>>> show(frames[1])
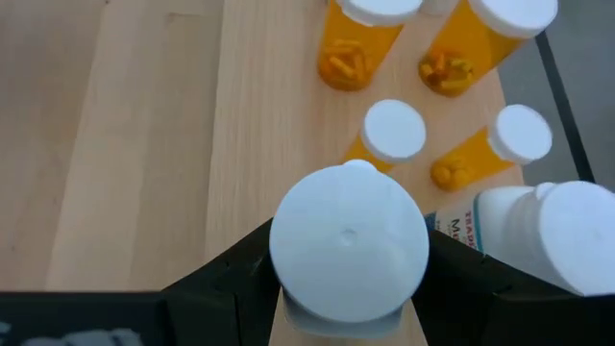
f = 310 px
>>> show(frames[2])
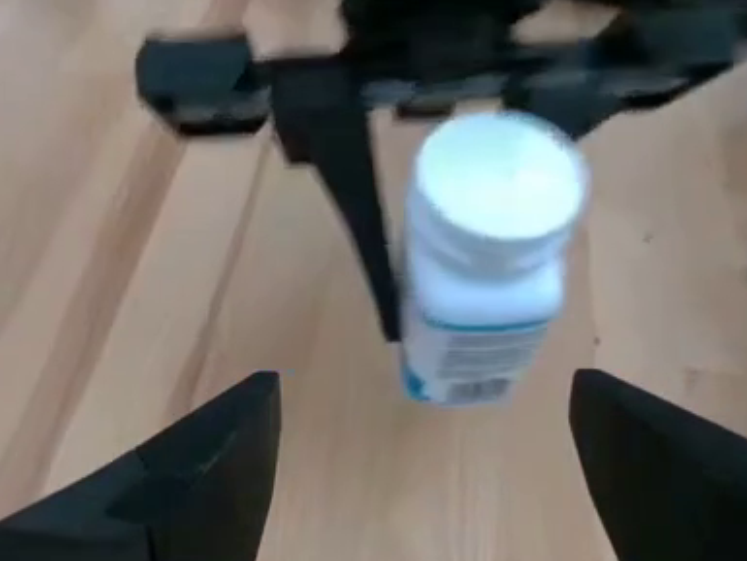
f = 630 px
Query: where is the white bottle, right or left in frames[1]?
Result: right
